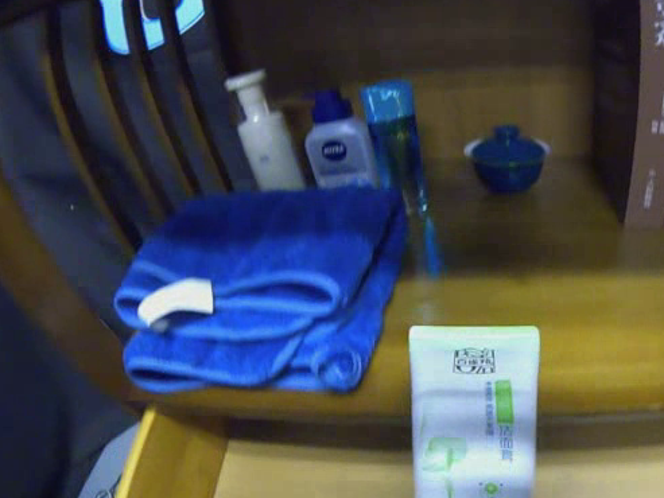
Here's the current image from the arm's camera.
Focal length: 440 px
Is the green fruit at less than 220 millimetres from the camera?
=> I can't see the green fruit here.
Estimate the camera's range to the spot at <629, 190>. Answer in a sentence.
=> The camera is 287 millimetres from the spot at <629, 190>.
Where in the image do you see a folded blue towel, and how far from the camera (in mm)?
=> <264, 287>, 269 millimetres
